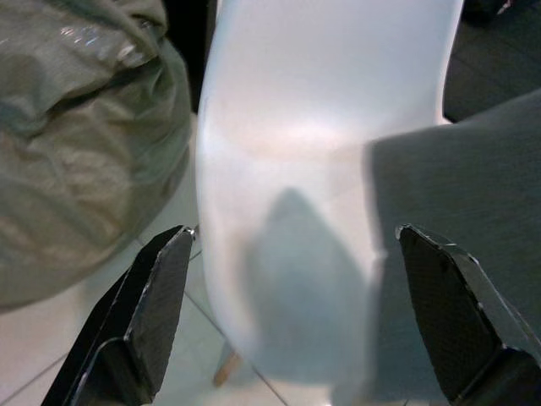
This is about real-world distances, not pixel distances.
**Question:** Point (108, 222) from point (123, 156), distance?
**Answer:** Looks like 12.8 cm.

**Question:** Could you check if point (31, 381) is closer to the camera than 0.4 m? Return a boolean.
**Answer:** False

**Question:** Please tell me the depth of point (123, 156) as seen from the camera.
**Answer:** 65.1 cm, roughly.

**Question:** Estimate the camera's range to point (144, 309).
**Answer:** 7.4 cm from the camera.

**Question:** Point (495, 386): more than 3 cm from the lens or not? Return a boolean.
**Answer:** True

